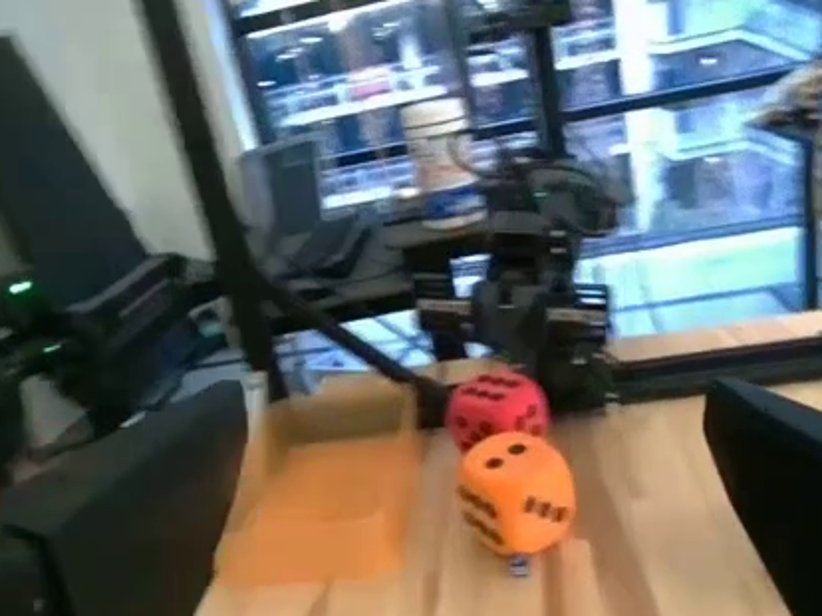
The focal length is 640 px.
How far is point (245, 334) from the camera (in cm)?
79.0
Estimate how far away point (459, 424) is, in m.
0.704
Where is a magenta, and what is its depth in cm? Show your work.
Location: (495, 412)
Edge pixels: (446, 416), (545, 397)
Size in pixels = sqrt((545 - 446)**2 + (416 - 397)**2) = 101 px
Physical size ~ 11.0 cm
Distance = focal length * physical size / size in pixels = 640 * 11.0 / 101 = 69.7 cm
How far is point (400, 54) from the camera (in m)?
3.489
